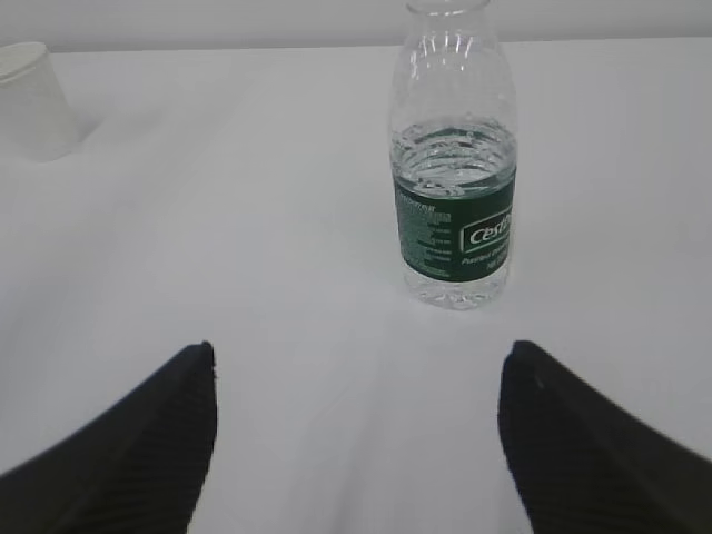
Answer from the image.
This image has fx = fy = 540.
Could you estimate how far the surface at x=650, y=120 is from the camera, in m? 0.412 metres
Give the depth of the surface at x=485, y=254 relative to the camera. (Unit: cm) 27.2 centimetres
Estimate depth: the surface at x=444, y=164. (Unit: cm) 24.5 centimetres
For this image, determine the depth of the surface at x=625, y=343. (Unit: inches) 10.7 inches
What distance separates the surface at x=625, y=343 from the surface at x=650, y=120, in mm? 217 millimetres
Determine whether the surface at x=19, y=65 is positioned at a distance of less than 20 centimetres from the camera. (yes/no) no
